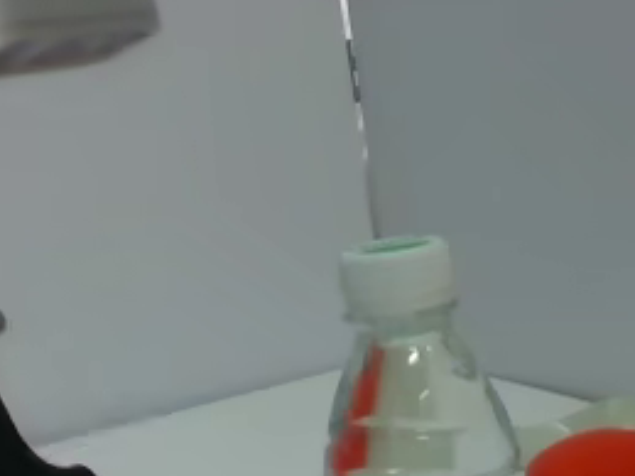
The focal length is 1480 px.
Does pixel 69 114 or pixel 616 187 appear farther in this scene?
pixel 69 114

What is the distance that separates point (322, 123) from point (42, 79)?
201 mm

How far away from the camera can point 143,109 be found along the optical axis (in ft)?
3.249

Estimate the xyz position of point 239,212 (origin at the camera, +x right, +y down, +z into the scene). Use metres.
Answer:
(-0.054, -0.018, 1.028)

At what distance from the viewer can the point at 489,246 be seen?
3.136ft

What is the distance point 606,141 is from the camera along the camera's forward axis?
2.729 feet

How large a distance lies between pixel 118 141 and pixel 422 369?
603mm

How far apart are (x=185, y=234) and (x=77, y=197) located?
0.080m

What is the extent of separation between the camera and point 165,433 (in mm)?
959

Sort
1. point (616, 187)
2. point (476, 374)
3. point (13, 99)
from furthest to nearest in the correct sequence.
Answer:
1. point (13, 99)
2. point (616, 187)
3. point (476, 374)

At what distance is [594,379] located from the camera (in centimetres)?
88.8

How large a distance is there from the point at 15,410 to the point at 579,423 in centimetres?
44.5

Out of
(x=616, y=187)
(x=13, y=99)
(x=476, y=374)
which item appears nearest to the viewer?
(x=476, y=374)

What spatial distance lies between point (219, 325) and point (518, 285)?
219 millimetres

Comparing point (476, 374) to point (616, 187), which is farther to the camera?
point (616, 187)

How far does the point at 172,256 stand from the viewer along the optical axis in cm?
100.9

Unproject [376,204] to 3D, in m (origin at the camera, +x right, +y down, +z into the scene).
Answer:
(0.042, -0.024, 1.069)

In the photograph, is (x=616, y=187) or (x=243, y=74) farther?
(x=243, y=74)

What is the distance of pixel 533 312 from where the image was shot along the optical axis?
36.53 inches

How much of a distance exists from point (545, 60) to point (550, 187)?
0.250 feet

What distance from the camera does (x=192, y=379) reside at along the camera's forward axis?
40.27 inches

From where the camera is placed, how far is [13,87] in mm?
950

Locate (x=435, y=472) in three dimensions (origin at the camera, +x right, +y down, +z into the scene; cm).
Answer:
(3.3, 6.5, 40.7)
